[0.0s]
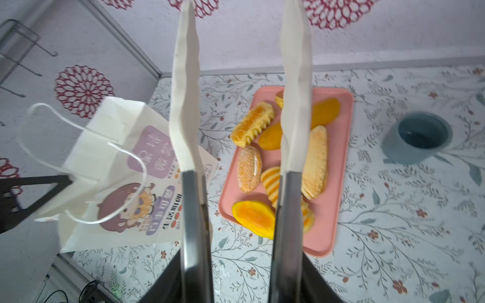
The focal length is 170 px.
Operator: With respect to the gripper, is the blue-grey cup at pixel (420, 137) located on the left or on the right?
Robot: Confirmed: right.
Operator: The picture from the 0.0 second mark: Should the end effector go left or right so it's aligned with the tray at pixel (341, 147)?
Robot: Right for the tray at pixel (341, 147).
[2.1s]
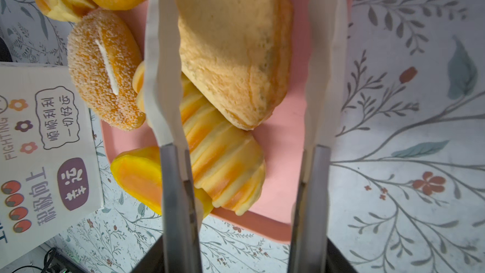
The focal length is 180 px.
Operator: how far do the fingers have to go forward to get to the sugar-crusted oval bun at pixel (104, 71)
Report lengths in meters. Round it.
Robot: About 0.10 meters, forward only.
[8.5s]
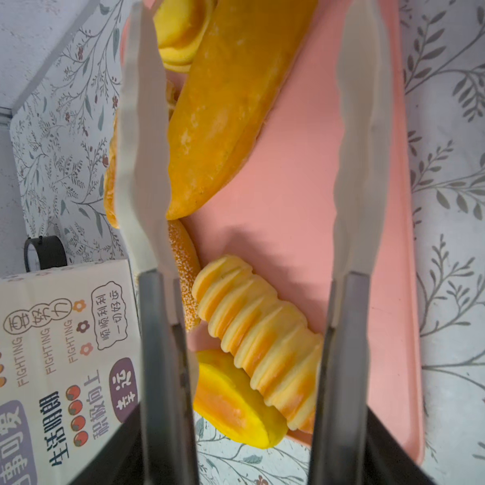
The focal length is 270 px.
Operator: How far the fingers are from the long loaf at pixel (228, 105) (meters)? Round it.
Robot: The gap is 0.15 meters.
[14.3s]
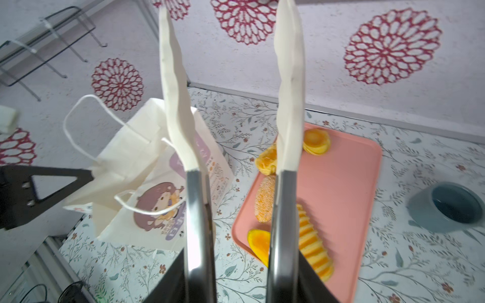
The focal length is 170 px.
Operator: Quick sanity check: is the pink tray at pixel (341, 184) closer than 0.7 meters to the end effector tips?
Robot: yes
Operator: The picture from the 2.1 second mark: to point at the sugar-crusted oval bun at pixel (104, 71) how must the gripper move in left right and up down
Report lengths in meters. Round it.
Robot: You'd go 0.12 meters left and 0.05 meters up.
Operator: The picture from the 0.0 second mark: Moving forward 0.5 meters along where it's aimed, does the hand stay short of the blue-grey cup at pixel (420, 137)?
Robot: no
